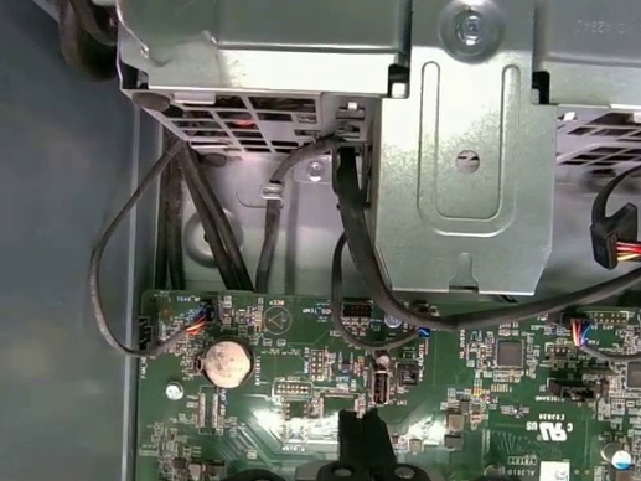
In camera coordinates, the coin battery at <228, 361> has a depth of 211mm.
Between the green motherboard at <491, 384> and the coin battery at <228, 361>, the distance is 116mm.
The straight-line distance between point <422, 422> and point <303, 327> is 68mm.
